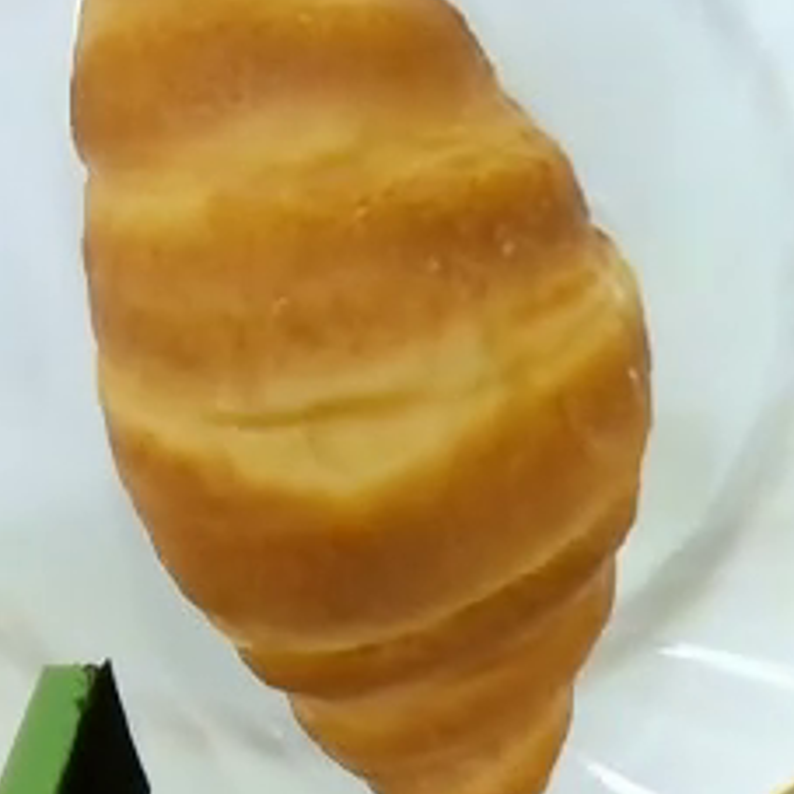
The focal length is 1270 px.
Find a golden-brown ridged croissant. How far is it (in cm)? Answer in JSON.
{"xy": [372, 348], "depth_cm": 13.8}
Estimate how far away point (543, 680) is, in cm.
16.9
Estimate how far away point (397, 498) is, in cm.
14.0
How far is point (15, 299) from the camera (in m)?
0.175
